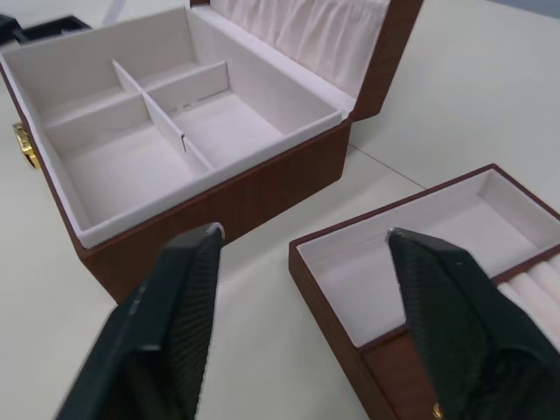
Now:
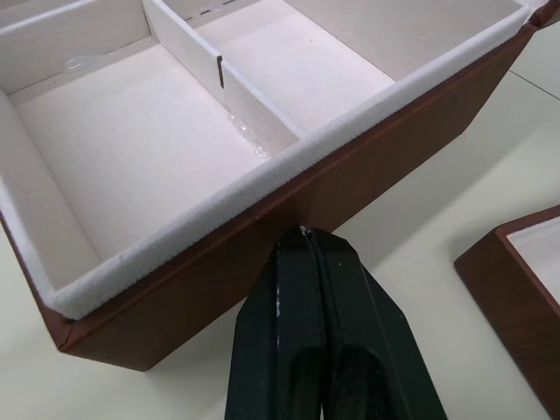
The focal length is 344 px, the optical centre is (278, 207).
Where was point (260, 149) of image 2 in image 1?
hidden
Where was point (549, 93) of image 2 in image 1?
[364, 156]
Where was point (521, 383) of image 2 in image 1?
[313, 336]
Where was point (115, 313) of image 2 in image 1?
on the gripper
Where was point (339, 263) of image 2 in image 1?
on the gripper
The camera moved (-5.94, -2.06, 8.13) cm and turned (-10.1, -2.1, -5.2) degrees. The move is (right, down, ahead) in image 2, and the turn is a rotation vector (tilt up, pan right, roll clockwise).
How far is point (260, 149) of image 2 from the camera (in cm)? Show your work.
Same point in image 1: hidden, so can't triangulate
Estimated depth ≈ 14.7 cm
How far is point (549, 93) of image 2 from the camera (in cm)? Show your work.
Same point in image 1: (364, 156)
Lens distortion: too large to triangulate
Estimated depth ≈ 17.8 cm
